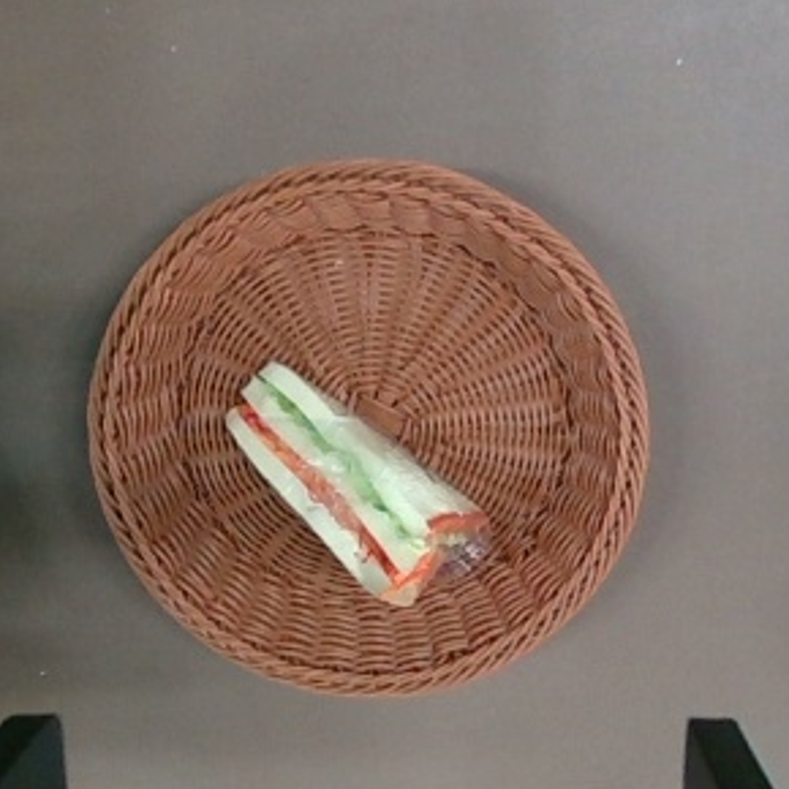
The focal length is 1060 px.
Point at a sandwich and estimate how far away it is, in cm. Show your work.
Location: (390, 518)
Edge pixels: (308, 523), (391, 441)
Span in the image = sqrt((391 - 308)^2 + (523 - 441)^2) = 117 px
Physical span: about 5.8 cm
Distance from the camera = focal length * physical span / span in the image = 1060 * 5.8 / 117 = 52.5 cm
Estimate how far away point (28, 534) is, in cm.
61.9
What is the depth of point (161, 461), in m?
0.581
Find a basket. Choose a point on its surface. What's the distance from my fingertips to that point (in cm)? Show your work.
Where the fingertips would meet: pixel (383, 733), depth: about 16.3 cm
Basket: pixel (404, 284), depth: about 56.9 cm
Forward = object depth - fingertip depth = 56.9 - 16.3 = 40.6 cm
Right of the fingertips: about -1.9 cm
Down from the fingertips: about -11.2 cm
Straight-line distance = sqrt(forward^2 + right^2 + down^2) = sqrt(40.6^2 + (-1.9)^2 + (-11.2)^2) = 42.2 cm
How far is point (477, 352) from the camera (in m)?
0.578
